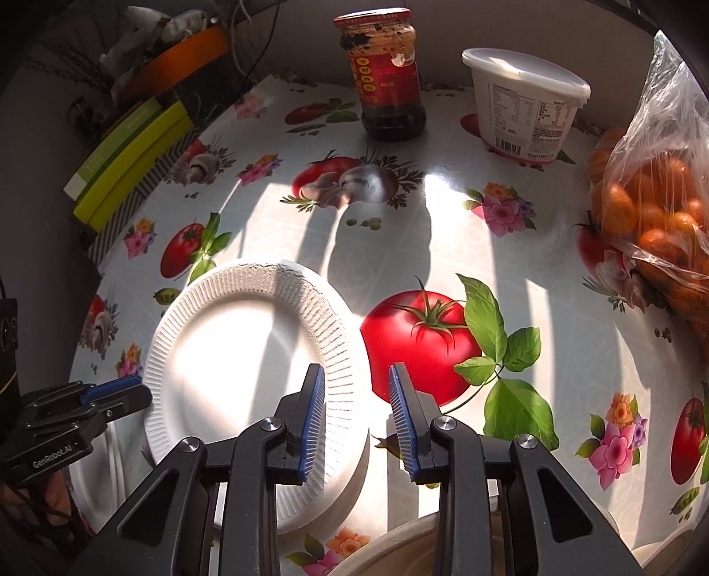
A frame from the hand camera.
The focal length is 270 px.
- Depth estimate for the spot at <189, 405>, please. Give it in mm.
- Roughly 154 mm from the viewpoint.
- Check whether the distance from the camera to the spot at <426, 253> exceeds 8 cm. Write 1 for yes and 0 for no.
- 1
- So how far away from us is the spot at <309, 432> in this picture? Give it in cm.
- 7.8 cm or so.
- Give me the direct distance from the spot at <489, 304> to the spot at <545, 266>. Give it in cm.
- Straight line: 5.2 cm.
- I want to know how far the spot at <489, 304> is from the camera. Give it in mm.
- The spot at <489, 304> sits about 144 mm away.
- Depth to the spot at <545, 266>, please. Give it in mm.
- 144 mm.
